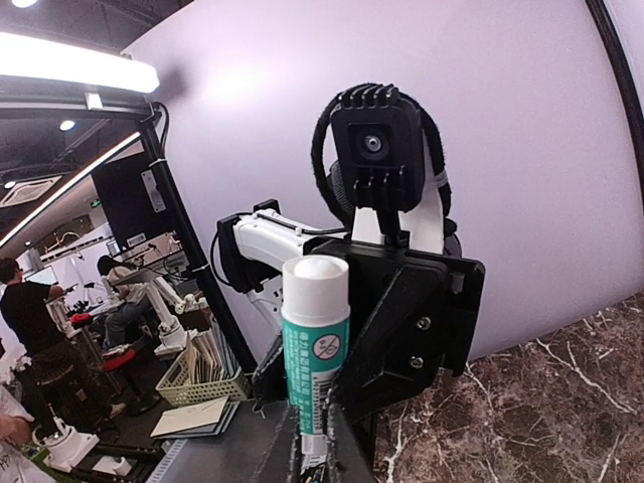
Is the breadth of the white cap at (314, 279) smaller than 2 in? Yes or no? Yes.
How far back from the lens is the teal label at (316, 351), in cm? 11.0
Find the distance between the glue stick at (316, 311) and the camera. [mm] 106
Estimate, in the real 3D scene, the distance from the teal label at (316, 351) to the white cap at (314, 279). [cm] 2.5
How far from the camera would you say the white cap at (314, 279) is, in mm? 104
